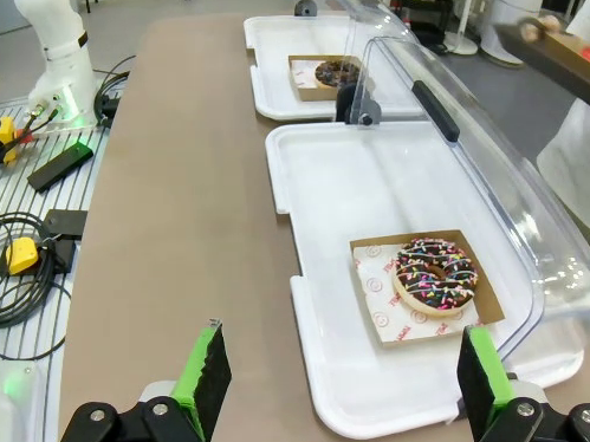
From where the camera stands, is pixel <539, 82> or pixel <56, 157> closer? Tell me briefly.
Pixel <56, 157>, it seems.

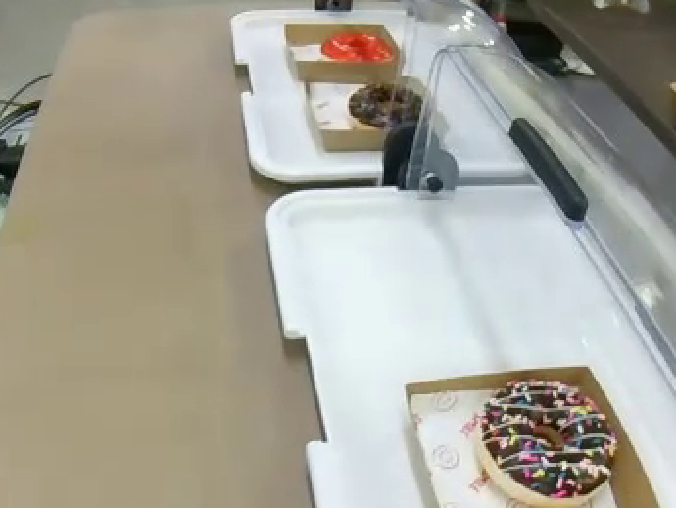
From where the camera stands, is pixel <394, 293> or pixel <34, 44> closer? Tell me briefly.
Pixel <394, 293>, it seems.

